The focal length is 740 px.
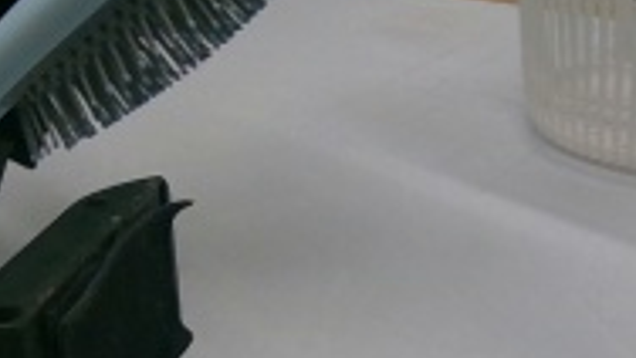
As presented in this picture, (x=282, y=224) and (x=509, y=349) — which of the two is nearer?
(x=509, y=349)

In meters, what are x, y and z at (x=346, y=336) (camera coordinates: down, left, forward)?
(0.054, -0.010, 0.250)

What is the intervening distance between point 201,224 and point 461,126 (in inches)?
5.56

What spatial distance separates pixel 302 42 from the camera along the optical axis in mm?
529

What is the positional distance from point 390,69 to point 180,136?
0.445 ft

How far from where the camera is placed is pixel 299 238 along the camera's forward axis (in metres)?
0.308

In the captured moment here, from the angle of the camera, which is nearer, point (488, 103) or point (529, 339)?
point (529, 339)

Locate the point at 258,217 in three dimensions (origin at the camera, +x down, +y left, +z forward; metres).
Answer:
(0.017, 0.025, 0.327)

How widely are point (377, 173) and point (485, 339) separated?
0.407 feet

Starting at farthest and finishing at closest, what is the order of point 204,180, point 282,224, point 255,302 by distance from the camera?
point 204,180 → point 282,224 → point 255,302

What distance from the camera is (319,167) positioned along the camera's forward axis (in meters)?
0.361

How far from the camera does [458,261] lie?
0.906ft

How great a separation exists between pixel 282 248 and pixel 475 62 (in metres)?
0.210

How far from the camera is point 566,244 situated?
274 mm

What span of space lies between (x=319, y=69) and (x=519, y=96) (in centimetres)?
13.8

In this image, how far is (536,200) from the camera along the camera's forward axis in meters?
0.304

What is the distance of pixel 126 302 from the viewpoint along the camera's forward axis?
83mm

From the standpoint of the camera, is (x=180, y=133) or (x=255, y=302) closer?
(x=255, y=302)

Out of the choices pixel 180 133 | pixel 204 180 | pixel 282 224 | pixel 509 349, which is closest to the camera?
pixel 509 349

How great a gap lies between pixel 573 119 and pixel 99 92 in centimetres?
20.0

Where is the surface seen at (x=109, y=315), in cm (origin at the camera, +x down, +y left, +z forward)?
(1.4, 2.2, 7.9)

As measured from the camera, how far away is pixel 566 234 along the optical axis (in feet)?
0.919

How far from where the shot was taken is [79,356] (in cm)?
7.2
